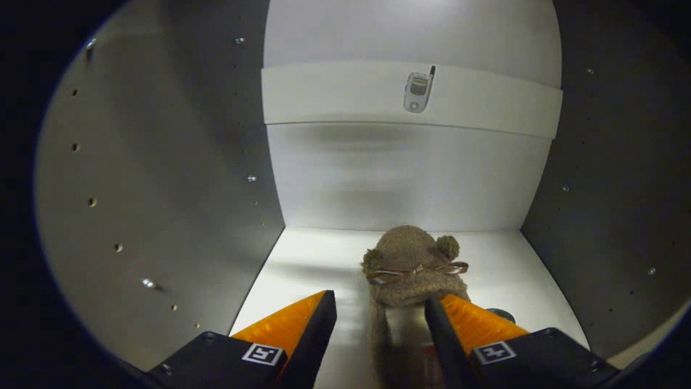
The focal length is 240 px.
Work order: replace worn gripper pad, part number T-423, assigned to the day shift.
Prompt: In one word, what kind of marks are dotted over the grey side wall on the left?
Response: Holes

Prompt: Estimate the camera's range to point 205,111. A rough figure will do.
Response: 152 millimeters.

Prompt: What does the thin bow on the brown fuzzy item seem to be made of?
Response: Shiny ribbon

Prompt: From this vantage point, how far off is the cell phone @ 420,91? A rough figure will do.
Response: 205 millimeters.

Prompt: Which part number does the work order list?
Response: T-423

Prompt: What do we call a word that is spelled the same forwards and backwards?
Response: A word that reads the same both ways is called a palindrome.

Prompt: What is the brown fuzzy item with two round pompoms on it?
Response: It looks like a small knitted hat with pompom ears.

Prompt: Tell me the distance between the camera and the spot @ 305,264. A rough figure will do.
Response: 245 millimeters.

